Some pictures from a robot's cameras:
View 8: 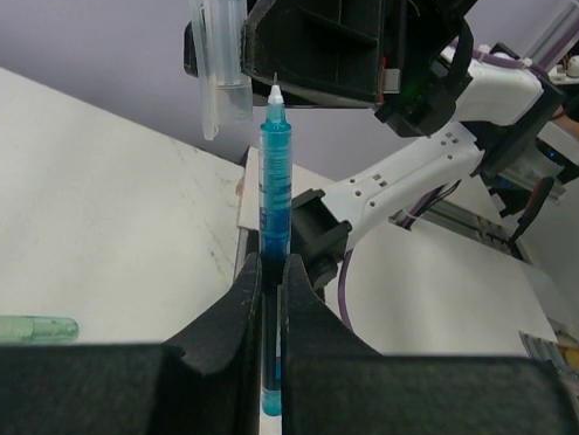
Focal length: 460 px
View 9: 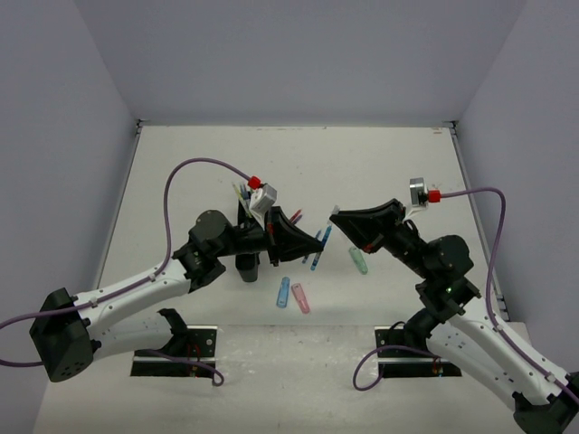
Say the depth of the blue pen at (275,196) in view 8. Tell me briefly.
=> 5.2 inches.
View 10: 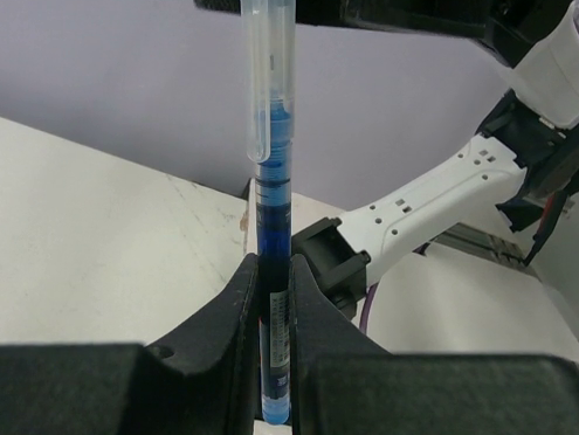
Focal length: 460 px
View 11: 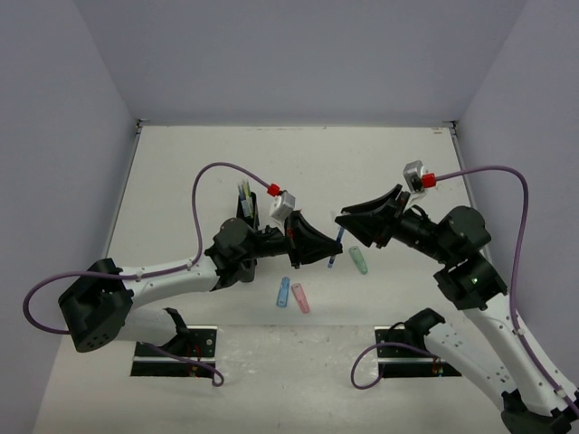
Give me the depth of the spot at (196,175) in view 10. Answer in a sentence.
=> That's 28.3 inches.
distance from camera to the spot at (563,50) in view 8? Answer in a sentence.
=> It's roughly 24.4 inches from the lens.
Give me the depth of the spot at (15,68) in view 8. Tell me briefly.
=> 26.4 inches.
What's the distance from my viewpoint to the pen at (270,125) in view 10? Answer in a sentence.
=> Its depth is about 4.4 inches.
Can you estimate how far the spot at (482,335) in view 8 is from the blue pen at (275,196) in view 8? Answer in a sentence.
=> They're about 27.1 inches apart.
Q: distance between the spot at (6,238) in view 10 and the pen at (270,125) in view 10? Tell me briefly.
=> 17.7 inches
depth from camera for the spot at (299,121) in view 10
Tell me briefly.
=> Roughly 26.6 inches.
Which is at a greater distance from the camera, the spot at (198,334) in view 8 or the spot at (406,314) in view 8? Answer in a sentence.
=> The farther one is the spot at (406,314) in view 8.
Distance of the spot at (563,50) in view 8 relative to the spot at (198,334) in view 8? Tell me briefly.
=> Just about 28.0 inches.
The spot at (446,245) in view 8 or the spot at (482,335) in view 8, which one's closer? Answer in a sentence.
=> That's the spot at (482,335) in view 8.
